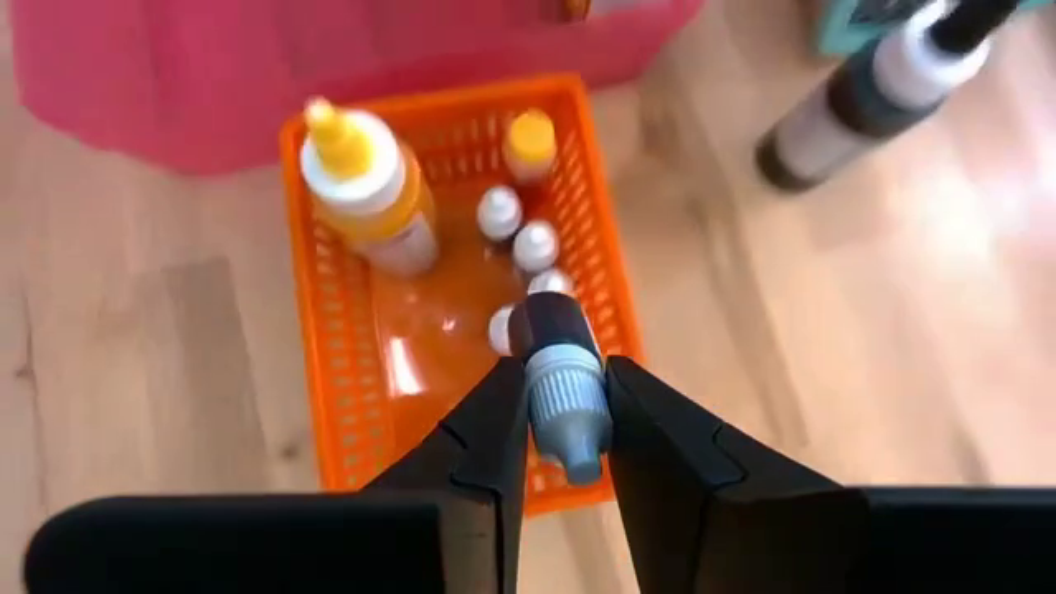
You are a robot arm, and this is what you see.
- If a cursor that belongs on the yellow bottle at pixel (360, 170) sat on the tiny white-capped bottle at pixel (537, 238) instead, which way would it be off, left or right?
- Right.
- If a spotlight sweeping sideways lit the tiny white-capped bottle at pixel (537, 238) first and then the yellow bottle at pixel (360, 170), which way was it moving, left or right?
- Left.
